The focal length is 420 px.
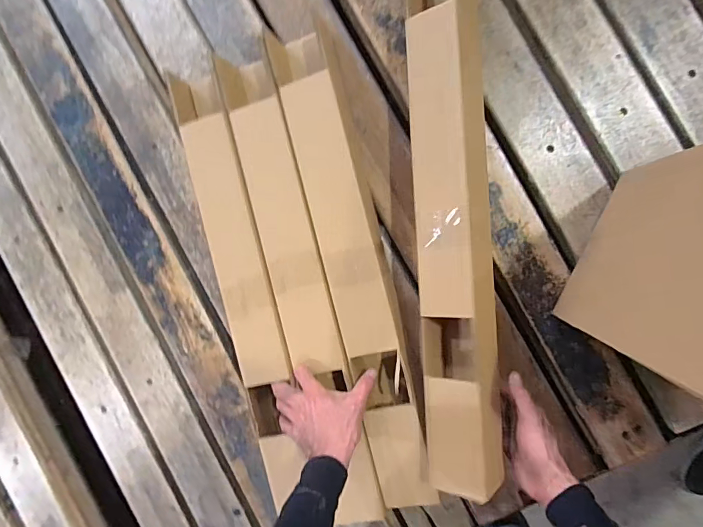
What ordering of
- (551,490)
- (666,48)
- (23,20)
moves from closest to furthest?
(551,490), (666,48), (23,20)

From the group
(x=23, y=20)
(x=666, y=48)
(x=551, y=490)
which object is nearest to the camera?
(x=551, y=490)

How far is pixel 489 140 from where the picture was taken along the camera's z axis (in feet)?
1.905

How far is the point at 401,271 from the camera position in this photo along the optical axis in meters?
0.614

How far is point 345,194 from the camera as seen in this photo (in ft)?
1.799

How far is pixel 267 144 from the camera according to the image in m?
0.562

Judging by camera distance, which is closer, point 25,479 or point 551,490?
point 551,490

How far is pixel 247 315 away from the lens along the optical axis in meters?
0.575

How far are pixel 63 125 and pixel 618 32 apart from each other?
32.48 inches

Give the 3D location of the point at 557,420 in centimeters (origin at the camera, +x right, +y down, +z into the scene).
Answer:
(29.1, 22.1, 59.4)

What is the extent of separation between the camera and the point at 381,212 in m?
0.613

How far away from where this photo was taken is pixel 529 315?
0.588 meters

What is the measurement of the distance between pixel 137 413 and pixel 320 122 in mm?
555

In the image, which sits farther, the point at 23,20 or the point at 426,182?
the point at 23,20

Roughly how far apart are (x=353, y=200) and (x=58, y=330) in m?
0.552

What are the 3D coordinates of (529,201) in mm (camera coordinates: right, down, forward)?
(247, -85, 579)

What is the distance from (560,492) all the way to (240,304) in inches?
17.22

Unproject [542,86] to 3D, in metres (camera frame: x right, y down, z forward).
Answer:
(0.261, -0.242, 0.572)

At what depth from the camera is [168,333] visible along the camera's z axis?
2.223 feet

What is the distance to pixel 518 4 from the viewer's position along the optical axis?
22.17 inches

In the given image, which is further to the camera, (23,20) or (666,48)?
(23,20)

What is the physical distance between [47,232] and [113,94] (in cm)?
25.3

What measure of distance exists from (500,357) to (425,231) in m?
0.225
